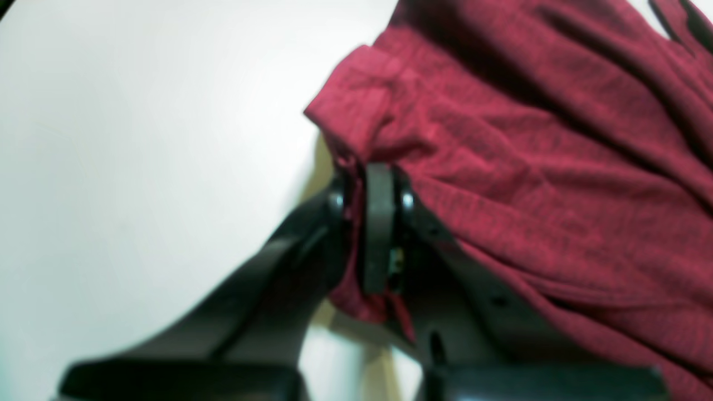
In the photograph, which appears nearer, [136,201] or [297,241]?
[297,241]

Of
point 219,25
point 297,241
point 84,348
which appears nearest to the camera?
point 297,241

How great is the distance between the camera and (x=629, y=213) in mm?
139

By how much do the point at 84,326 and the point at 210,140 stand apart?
0.290 ft

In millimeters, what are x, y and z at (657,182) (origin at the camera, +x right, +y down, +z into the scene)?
(139, -10, 141)

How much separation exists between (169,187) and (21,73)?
100 millimetres

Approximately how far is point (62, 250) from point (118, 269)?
26mm

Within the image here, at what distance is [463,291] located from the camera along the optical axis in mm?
65

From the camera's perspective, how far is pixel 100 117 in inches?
5.48

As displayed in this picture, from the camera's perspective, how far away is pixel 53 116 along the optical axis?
13.8 cm

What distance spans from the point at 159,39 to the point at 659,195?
0.846 feet

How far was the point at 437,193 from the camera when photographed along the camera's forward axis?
13.0cm

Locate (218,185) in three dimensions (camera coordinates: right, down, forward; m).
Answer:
(-0.064, -0.008, 0.134)

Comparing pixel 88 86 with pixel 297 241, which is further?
pixel 88 86

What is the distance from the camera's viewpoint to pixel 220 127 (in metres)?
0.14

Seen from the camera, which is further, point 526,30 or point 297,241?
point 526,30

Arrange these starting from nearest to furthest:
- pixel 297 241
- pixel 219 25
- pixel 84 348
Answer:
pixel 297 241
pixel 84 348
pixel 219 25

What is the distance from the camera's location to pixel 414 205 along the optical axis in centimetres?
9.7

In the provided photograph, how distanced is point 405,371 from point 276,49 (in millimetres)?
161

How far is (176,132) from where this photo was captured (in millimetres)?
139

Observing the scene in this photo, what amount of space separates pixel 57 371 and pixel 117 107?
0.370 feet

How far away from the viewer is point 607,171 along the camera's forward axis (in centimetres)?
14.0

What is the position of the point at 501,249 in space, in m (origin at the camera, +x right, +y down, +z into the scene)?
(0.058, 0.019, 0.126)
